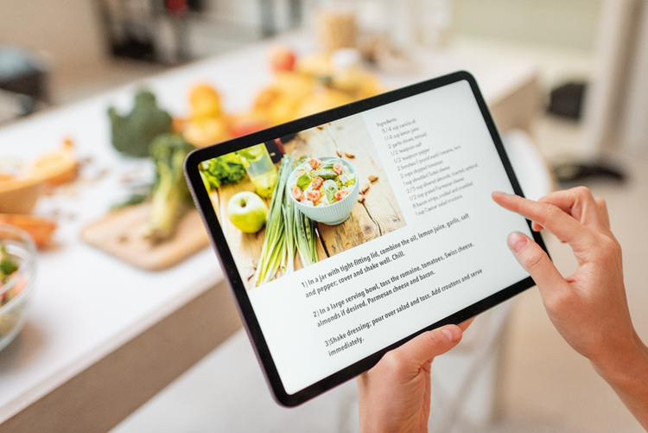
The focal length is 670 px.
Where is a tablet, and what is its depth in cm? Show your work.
Position in the image: (361, 227)
Edges: (234, 297), (501, 149)
Apparent span = √((501 - 234)² + (297 - 149)²) = 305 px
Actual span ≈ 25.2 cm
Distance from the camera = focal length × actual span / apparent span = 670 × 25.2 / 305 = 55.4 cm
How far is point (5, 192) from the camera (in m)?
0.75
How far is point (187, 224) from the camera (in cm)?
79.1
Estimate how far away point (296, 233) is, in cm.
54.1
